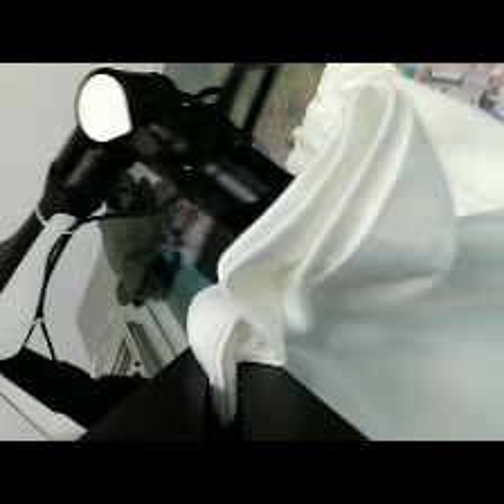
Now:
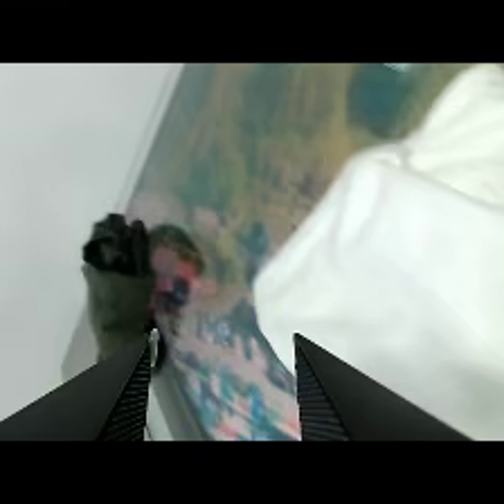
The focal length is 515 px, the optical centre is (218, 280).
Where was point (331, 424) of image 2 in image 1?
on the gripper
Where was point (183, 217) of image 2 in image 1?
hidden
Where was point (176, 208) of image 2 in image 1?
hidden
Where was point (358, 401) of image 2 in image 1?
on the gripper
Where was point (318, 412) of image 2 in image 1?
on the gripper
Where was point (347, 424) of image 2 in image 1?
on the gripper
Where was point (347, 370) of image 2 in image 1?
on the gripper
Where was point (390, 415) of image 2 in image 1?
on the gripper
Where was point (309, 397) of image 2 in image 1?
on the gripper
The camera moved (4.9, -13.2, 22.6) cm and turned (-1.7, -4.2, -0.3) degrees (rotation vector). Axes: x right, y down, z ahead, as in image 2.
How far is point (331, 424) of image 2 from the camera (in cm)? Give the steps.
Same point in image 1: it moves with the camera, so can't triangulate
Depth by eye ≈ 15.5 cm
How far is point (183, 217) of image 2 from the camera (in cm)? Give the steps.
Same point in image 1: hidden, so can't triangulate
Depth by eye ≈ 71.6 cm
